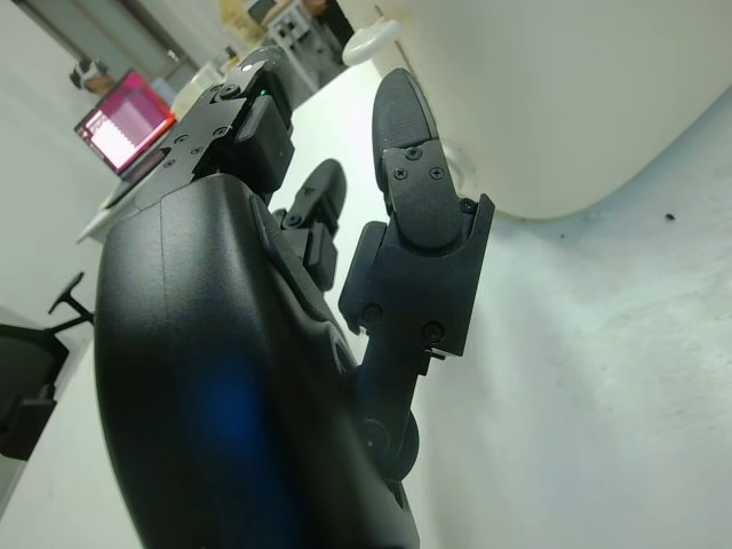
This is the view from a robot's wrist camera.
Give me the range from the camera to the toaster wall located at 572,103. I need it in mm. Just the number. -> 125
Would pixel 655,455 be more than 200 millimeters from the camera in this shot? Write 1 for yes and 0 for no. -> 0
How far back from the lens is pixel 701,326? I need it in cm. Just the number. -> 11
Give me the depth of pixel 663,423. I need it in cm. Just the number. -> 11
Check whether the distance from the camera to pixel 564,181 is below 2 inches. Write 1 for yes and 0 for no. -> 0
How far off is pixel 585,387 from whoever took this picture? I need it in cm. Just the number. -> 12
